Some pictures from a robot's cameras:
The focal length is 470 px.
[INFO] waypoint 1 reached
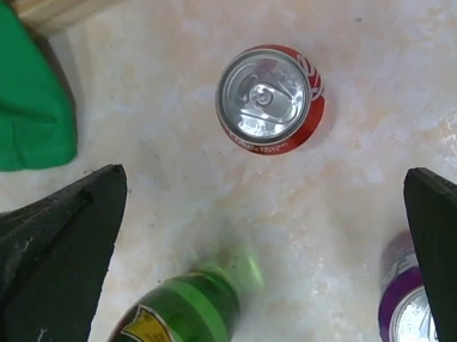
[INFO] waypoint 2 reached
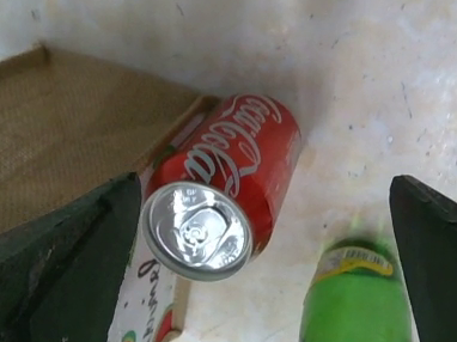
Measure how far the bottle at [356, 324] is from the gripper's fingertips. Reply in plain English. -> That's about 0.152 m.
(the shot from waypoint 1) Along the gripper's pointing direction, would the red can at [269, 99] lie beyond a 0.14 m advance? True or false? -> False
